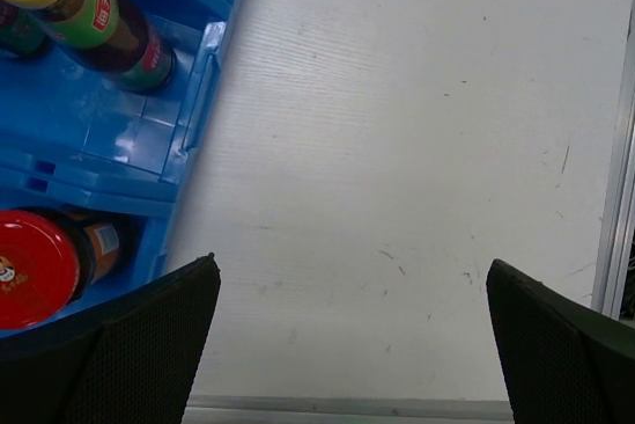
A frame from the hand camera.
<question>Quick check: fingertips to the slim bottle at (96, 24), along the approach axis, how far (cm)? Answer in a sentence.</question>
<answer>In the gripper's forward direction, the gap from the tips to the slim bottle at (96, 24) measures 14.9 cm.</answer>
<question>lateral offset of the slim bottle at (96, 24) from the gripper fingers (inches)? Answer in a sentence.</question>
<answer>The arm's lateral step to align the jaws with the slim bottle at (96, 24) is 5.6 in to the left.</answer>
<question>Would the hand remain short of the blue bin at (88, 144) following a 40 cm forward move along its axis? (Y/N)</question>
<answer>N</answer>
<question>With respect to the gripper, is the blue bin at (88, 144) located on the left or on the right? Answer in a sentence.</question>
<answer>With respect to the fingers, the blue bin at (88, 144) is located on the left.</answer>
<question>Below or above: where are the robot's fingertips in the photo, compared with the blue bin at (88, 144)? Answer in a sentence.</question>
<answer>The robot's fingertips appear below the blue bin at (88, 144) in the photo.</answer>
